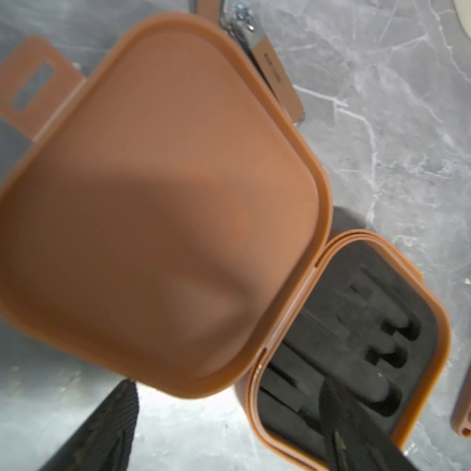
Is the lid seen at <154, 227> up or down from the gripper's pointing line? Up.
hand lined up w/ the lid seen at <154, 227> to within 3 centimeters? No.
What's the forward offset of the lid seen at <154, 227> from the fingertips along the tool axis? Roughly 4.1 centimeters.
